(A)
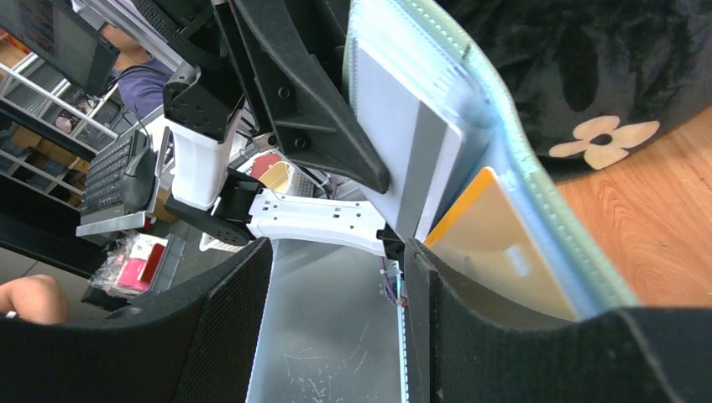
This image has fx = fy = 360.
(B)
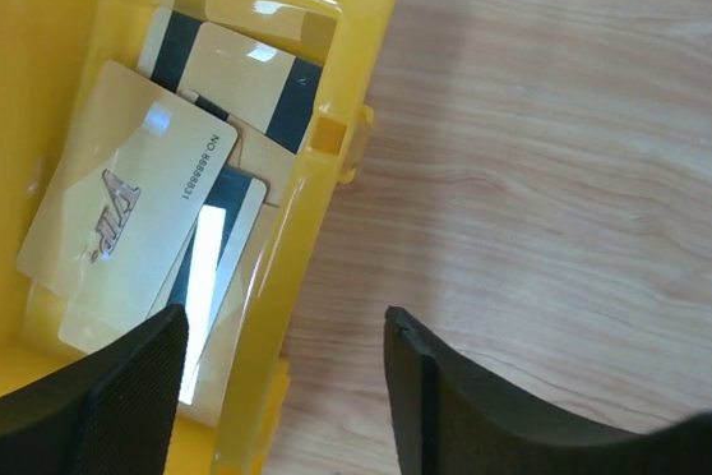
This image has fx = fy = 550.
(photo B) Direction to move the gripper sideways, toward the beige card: left.
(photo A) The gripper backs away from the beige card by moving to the left.
